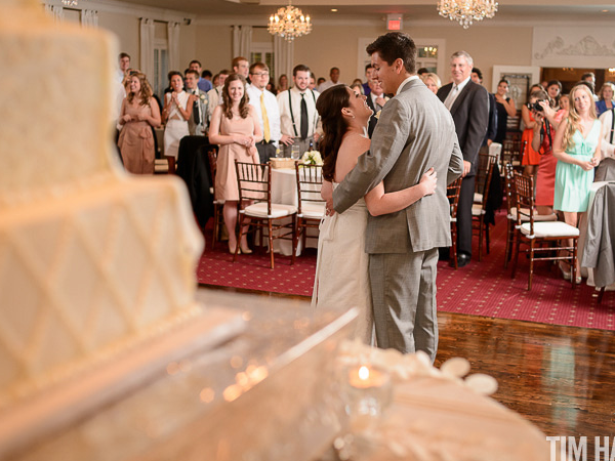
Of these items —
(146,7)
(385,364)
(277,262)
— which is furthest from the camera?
(146,7)

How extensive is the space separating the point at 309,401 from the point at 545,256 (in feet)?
20.2

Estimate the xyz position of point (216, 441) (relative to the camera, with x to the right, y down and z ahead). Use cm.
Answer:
(-13, 31, 107)

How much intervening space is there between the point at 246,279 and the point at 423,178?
335 cm

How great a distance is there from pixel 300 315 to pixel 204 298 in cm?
20

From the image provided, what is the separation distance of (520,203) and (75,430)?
19.3 ft

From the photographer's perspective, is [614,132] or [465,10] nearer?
[614,132]

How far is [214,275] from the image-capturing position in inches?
251

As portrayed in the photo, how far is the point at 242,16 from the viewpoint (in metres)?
17.6

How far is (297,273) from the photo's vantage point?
21.4ft

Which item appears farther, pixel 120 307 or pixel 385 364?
pixel 385 364

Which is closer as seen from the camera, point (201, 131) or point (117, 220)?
point (117, 220)

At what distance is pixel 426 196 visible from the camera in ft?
10.5

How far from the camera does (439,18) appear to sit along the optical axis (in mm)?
16434

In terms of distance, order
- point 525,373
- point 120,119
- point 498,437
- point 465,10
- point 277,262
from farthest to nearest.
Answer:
point 465,10 → point 120,119 → point 277,262 → point 525,373 → point 498,437

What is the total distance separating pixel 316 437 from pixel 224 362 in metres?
0.26

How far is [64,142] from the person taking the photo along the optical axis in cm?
105

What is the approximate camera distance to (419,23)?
16.7 meters

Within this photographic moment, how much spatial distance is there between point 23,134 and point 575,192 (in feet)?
18.9

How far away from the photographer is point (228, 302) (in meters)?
1.46

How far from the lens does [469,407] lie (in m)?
1.48

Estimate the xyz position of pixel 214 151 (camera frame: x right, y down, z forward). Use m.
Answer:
(-0.96, -0.82, 7.52)

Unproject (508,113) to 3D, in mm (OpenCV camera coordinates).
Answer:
(3905, -2275, 13984)
